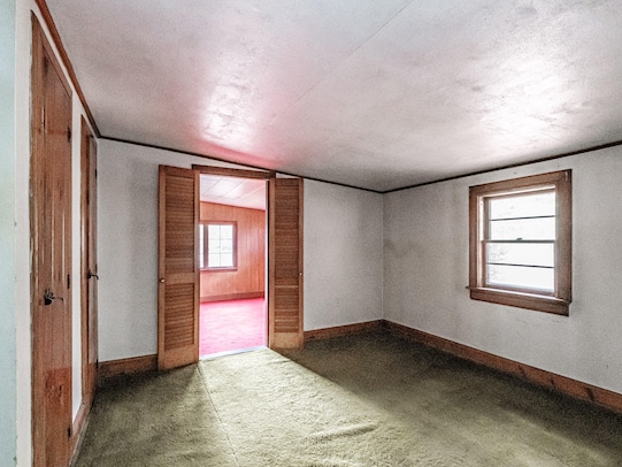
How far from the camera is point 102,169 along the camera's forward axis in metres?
3.46

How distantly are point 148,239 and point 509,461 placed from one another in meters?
3.60

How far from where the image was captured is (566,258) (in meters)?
2.77

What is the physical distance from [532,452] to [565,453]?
194mm

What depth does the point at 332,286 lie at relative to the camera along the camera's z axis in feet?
15.2

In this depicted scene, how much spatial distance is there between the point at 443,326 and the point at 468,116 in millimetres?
2683

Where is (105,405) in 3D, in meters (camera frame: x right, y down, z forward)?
(-1.64, 1.38, 2.79)

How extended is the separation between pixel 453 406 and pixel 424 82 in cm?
244

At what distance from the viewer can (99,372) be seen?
3335mm

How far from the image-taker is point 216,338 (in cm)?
464

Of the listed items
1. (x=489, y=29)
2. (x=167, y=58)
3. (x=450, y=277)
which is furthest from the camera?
(x=450, y=277)

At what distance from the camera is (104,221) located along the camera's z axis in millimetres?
3455

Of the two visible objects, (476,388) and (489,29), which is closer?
(489,29)

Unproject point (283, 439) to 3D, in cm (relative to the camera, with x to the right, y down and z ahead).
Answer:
(-18, 139, 227)

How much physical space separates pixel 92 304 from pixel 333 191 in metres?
3.01

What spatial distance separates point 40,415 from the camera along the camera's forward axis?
1386 mm

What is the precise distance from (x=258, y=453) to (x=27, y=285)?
64.0 inches

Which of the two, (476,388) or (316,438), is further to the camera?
(476,388)

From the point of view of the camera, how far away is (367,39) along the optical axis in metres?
1.46

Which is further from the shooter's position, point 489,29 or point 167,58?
point 167,58

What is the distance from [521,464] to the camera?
1.94 metres

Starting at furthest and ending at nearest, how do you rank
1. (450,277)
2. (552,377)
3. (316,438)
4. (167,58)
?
(450,277) → (552,377) → (316,438) → (167,58)

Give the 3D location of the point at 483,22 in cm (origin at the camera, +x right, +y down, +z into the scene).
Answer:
(67, -82, 128)
